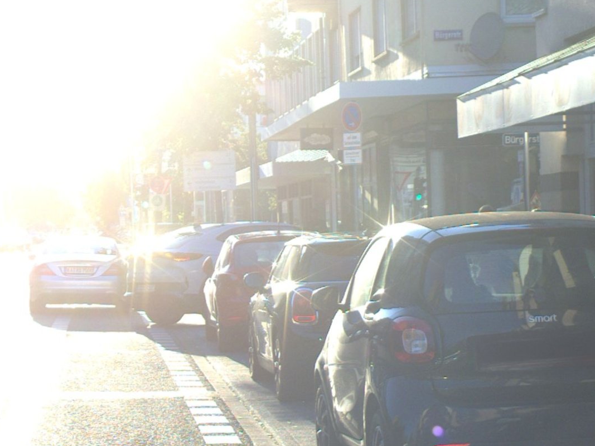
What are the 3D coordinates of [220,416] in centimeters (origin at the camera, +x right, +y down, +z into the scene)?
(-62, 156, 1552)

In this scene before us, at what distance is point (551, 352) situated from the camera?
9.57 meters

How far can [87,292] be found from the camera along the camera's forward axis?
34120mm

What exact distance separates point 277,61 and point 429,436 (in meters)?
27.5

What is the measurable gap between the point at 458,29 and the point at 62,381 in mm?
18158

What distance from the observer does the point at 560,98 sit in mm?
20793

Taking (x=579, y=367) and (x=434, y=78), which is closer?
(x=579, y=367)

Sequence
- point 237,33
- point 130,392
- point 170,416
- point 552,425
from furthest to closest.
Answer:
point 237,33 > point 130,392 > point 170,416 > point 552,425

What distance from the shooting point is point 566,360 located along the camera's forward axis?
9.57 m

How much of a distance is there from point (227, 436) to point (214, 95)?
22969 mm

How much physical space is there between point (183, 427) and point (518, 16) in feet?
73.0

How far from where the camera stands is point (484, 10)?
35589mm

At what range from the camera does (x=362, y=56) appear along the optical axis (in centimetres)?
4713

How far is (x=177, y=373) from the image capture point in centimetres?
2008

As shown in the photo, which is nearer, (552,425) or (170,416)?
(552,425)

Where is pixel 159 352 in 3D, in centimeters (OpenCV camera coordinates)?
(-171, 159, 2370)

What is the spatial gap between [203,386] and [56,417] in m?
3.35

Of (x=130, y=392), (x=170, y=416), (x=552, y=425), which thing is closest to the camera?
(x=552, y=425)

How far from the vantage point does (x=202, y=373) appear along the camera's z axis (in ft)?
66.0

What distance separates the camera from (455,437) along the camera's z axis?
941cm

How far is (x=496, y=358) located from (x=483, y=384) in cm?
15

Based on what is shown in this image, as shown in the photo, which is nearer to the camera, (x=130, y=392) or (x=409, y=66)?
(x=130, y=392)

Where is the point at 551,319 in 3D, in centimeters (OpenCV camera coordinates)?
(126, 48, 948)
